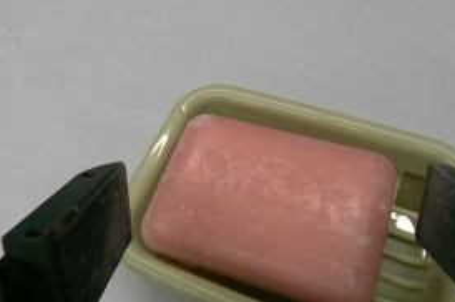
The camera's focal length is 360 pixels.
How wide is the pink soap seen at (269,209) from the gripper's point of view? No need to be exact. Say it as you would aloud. five centimetres
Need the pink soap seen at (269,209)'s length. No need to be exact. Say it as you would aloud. seven centimetres
